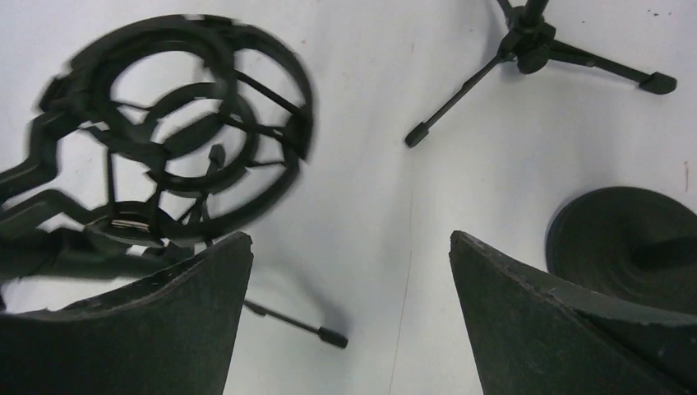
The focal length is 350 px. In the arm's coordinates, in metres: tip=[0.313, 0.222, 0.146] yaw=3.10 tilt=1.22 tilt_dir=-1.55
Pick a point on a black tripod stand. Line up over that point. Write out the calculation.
Black tripod stand: at (528, 47)
Spot straight below the gripper: (376, 275)
Offset right in the image: about 0.125 m
Offset up in the image: about 0.167 m
Image right, in the arm's axes = (cos(yaw), sin(yaw)) = (cos(3.10), sin(3.10)) = (-0.999, 0.042)
Image up, in the arm's axes = (-sin(yaw), cos(yaw)) = (-0.042, -0.999)
Move = offset right * image right + offset up * image up = 0.125 * (-0.999, 0.042) + 0.167 * (-0.042, -0.999) = (-0.132, -0.162) m
Target = tip + move = (0.313, 0.222) + (-0.132, -0.162) = (0.181, 0.060) m
Distance to move = sqrt((-0.132)^2 + (-0.162)^2) = 0.209 m
Lined up already (within 0.02 m)? 0.209 >= 0.02, so no
